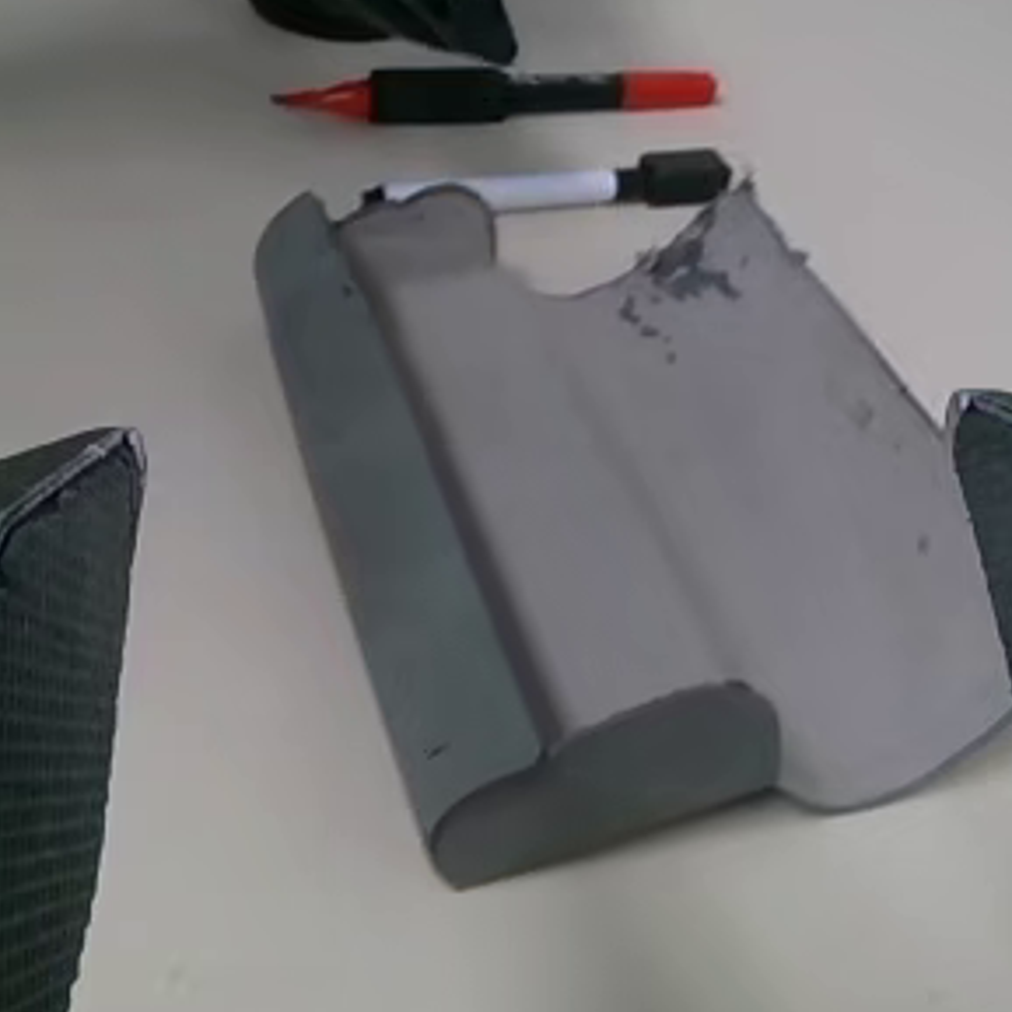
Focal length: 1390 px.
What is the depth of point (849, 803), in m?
0.234
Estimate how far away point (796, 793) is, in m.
0.230
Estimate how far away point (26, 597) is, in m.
0.073
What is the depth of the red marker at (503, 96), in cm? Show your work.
True size ~ 13.8 cm
Edge pixels: (278, 96), (716, 96)
Size in the image = 716 - 278 = 438 px
Distance = focal length * true size / size in the image = 1390 * 13.8 / 438 = 43.8 cm
